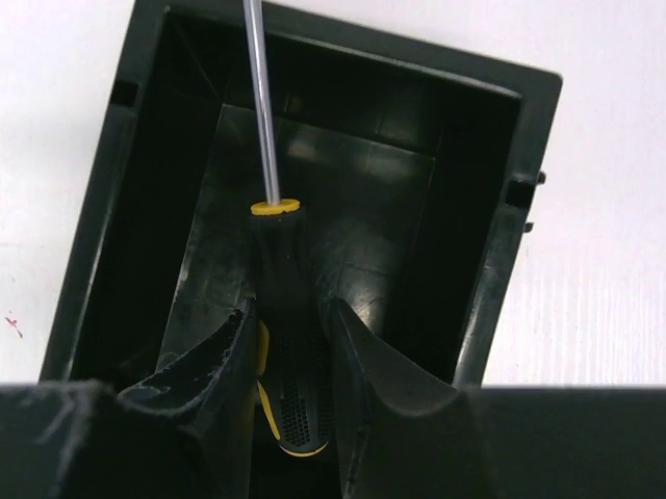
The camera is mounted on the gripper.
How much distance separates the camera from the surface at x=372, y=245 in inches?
7.8 inches
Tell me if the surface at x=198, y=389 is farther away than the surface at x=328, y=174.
No
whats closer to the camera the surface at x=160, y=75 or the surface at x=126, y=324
The surface at x=160, y=75
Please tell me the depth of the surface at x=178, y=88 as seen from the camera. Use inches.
5.6 inches
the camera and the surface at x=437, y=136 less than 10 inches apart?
Yes
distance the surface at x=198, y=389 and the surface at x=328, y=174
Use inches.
5.4 inches
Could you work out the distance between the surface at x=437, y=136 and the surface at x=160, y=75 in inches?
4.0 inches
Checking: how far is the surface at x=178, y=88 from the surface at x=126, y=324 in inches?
3.2 inches
